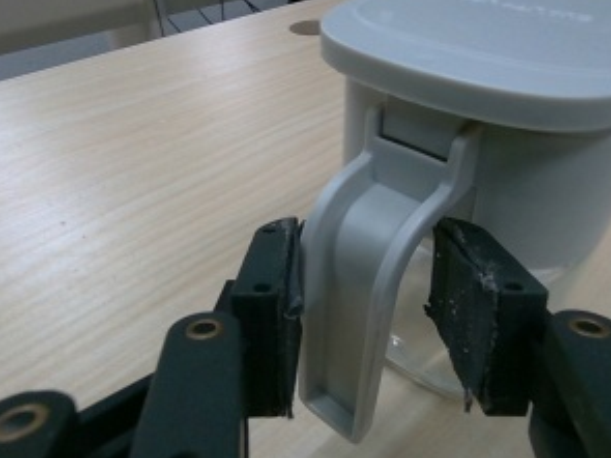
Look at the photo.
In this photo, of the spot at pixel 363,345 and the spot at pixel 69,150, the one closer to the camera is the spot at pixel 363,345.
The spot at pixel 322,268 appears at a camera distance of 9.3 cm.
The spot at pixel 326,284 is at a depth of 9.5 cm.
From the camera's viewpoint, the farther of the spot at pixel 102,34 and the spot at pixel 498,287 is the spot at pixel 102,34.
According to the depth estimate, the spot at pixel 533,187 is 9.5 cm from the camera.
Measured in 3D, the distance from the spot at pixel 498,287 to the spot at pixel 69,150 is 28.2 cm.
